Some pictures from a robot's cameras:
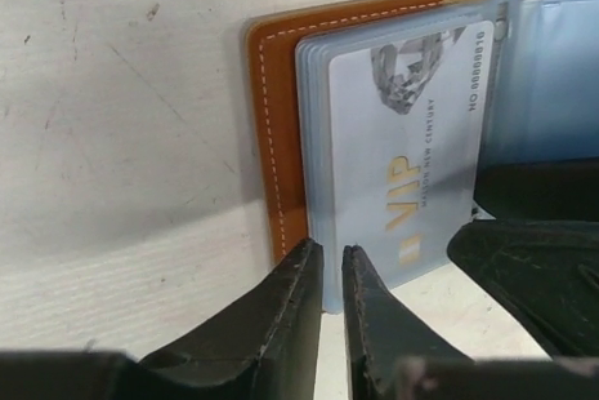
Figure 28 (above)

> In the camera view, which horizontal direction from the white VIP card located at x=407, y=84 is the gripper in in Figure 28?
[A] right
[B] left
[B] left
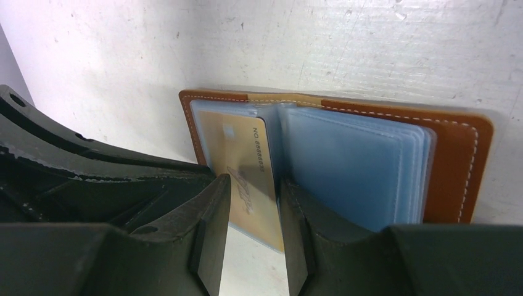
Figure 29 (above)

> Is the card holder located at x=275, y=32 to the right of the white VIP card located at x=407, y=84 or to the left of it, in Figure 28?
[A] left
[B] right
[A] left
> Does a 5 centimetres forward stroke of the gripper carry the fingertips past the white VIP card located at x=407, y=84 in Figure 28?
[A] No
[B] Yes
[B] Yes
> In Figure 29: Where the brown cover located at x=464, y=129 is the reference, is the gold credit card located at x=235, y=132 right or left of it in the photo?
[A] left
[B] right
[A] left
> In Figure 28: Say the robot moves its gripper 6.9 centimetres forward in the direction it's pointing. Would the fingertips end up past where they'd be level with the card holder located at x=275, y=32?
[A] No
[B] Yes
[B] Yes
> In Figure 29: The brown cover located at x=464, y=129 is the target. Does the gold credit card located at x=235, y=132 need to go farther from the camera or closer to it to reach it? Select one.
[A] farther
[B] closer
[B] closer
